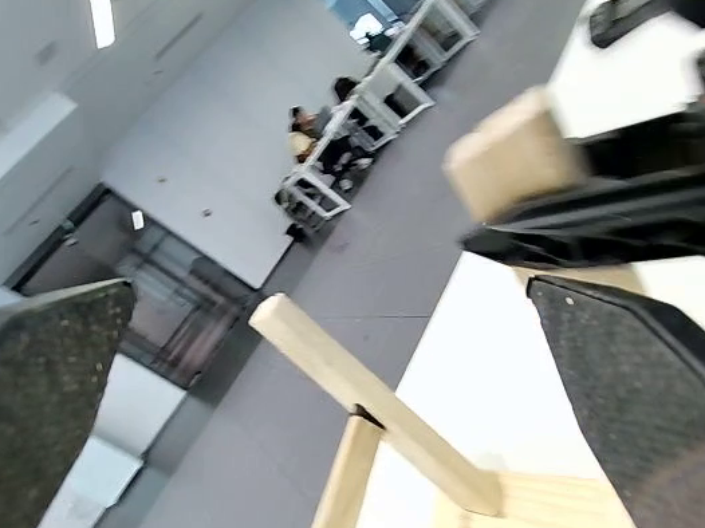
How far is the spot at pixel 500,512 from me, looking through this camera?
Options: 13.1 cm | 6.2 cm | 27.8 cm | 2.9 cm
27.8 cm
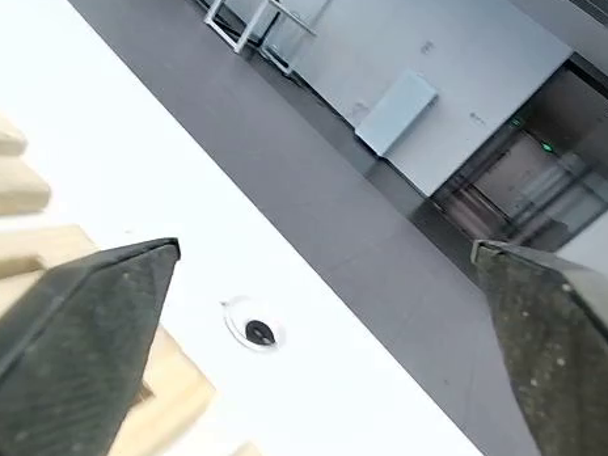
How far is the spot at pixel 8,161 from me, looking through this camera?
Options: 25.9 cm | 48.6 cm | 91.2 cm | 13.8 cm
25.9 cm
